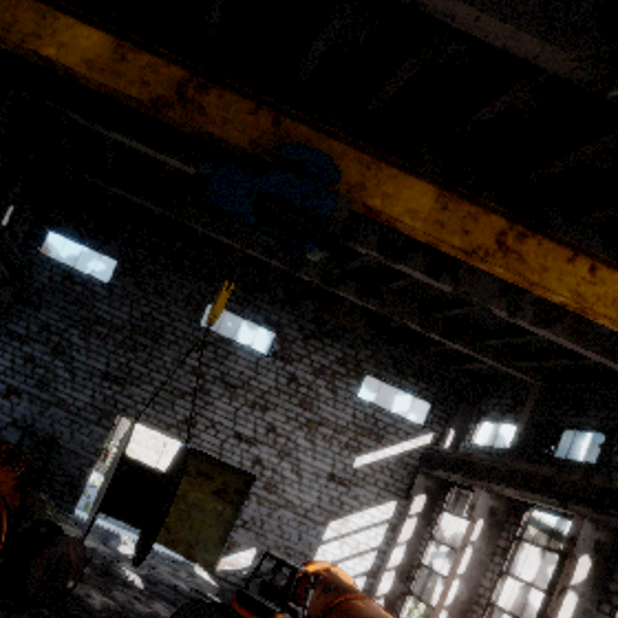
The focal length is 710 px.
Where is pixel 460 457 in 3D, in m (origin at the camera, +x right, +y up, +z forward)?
(4.70, -4.97, 24.90)

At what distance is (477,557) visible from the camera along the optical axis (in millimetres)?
22530

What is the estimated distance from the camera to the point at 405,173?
9.76m

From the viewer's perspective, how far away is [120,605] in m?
16.0

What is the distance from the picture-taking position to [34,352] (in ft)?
77.8

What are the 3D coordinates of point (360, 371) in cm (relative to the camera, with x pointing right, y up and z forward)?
(166, -235, 2709)

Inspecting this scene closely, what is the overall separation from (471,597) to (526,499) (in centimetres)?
375

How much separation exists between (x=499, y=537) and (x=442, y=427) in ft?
18.5

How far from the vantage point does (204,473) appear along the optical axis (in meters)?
26.2

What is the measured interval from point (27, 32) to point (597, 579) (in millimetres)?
17210

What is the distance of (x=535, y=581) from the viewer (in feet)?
156

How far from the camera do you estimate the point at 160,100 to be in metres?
8.93

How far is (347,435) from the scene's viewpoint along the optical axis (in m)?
26.7

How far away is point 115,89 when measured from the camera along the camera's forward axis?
8643 mm

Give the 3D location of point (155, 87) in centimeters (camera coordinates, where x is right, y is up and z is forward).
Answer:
(-200, 283, 894)
